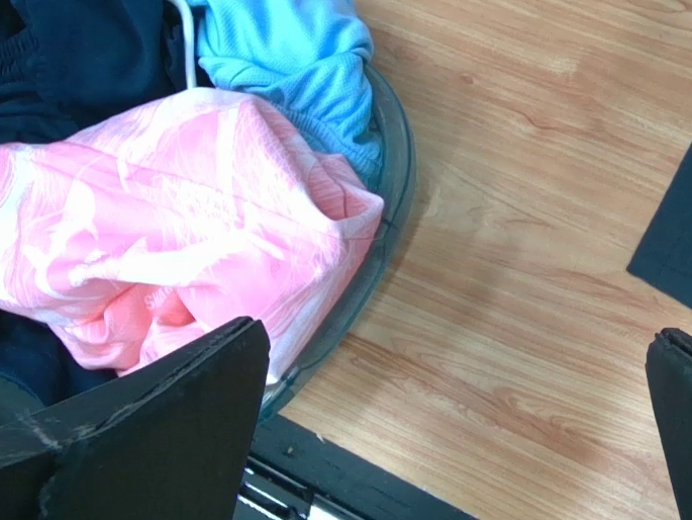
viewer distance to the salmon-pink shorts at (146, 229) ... 33 centimeters
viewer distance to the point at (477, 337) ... 41 centimeters
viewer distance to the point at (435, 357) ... 42 centimeters
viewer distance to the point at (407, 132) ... 37 centimeters
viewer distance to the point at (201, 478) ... 12 centimeters
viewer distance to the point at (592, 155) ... 41 centimeters
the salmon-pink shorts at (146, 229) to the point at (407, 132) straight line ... 14 centimeters
